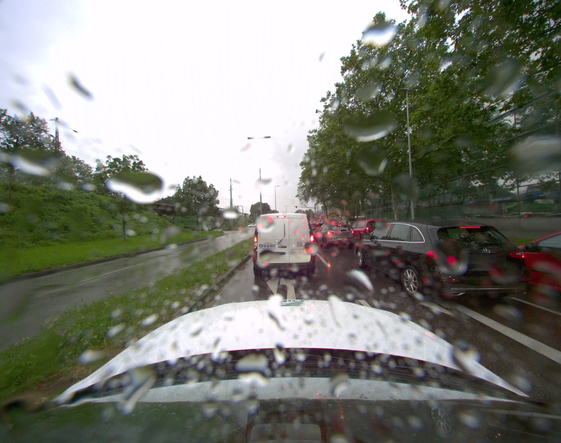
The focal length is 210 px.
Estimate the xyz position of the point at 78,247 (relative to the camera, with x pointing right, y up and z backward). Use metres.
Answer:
(-13.86, -1.79, -14.11)

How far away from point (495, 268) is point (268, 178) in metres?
4.90

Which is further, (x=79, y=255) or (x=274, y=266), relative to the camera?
(x=79, y=255)

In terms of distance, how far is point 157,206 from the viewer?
45543 mm

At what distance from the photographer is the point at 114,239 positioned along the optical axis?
1905 cm

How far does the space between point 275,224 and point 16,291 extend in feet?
33.2

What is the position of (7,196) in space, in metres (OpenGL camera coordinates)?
(-22.81, 1.96, -17.29)

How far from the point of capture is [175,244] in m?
18.1

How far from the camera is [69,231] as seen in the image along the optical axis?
58.0 feet

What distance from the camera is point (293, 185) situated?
5.60m

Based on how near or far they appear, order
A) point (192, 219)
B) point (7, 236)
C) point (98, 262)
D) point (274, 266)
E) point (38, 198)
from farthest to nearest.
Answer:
point (192, 219), point (38, 198), point (7, 236), point (98, 262), point (274, 266)

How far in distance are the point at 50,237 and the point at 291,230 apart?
65.4ft

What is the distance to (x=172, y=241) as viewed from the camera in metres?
19.0

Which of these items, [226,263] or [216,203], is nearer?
[226,263]

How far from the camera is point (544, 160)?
20.7 metres

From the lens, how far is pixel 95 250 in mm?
12834

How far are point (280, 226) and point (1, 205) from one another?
24330 millimetres

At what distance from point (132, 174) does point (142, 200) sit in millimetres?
2489

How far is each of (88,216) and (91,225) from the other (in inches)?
56.0

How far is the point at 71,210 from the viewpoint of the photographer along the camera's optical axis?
2086 cm

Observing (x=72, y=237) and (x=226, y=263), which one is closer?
(x=226, y=263)

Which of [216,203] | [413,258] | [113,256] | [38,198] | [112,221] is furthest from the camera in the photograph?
[216,203]

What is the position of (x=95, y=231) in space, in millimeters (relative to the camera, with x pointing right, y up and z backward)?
(-17950, -1077, -19925)
